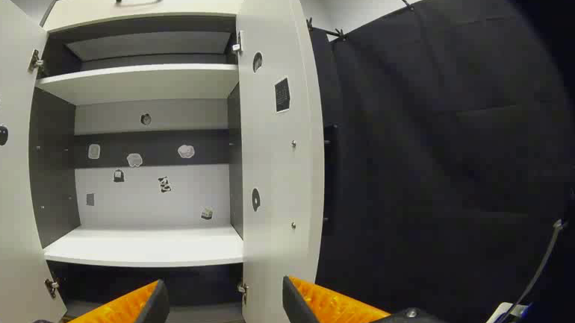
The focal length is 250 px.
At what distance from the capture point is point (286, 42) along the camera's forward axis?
0.843 ft

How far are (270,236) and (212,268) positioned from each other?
1.821 feet

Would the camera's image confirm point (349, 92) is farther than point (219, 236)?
Yes

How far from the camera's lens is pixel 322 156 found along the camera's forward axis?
236mm

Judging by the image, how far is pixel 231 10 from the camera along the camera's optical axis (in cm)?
46.8

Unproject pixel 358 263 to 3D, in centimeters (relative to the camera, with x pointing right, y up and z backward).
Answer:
(36.3, -52.0, -98.9)

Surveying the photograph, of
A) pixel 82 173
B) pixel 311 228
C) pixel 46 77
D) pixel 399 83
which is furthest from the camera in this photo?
pixel 399 83

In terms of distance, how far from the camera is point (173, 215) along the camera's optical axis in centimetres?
67.0

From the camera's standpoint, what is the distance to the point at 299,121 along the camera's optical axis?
251 mm

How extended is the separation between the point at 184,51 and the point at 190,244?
66.6 centimetres

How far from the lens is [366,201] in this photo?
1.021 m

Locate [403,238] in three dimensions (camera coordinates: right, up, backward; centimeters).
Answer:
(50.6, -33.8, -85.6)

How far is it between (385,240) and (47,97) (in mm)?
1300

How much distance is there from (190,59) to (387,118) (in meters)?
0.808

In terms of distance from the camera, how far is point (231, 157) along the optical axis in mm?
712

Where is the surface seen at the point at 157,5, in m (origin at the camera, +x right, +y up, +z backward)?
(-0.266, 0.433, -0.385)

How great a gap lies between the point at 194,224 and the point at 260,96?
1.769 ft

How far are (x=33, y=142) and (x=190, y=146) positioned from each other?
0.475 m

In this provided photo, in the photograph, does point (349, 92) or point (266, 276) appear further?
point (349, 92)

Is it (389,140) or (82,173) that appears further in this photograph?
(389,140)

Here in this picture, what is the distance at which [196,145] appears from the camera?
0.711m

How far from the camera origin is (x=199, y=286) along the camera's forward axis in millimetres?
596

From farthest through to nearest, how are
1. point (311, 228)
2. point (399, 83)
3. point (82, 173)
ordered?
1. point (399, 83)
2. point (82, 173)
3. point (311, 228)
